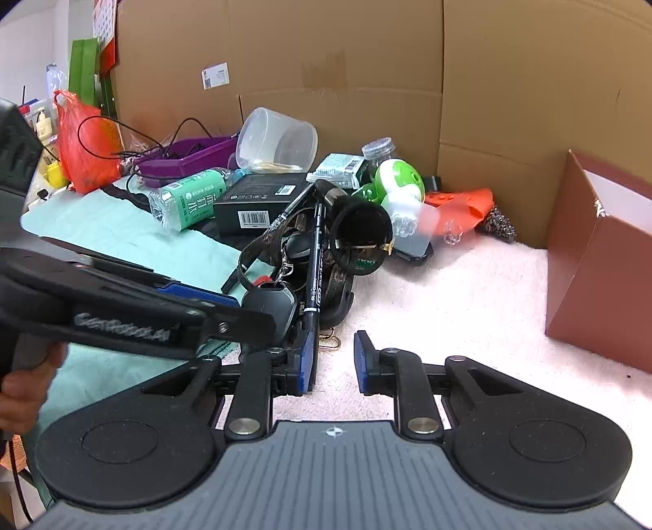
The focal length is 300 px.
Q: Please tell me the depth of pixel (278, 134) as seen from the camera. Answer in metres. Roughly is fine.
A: approx. 0.39 metres
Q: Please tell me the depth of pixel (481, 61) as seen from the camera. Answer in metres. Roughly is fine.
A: approx. 0.25 metres
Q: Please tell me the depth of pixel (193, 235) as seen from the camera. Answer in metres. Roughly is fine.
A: approx. 0.35 metres
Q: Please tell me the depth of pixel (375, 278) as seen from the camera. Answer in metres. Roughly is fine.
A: approx. 0.26 metres
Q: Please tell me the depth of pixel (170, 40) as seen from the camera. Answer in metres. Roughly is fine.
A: approx. 0.46 metres
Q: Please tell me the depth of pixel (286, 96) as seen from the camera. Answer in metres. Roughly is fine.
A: approx. 0.41 metres
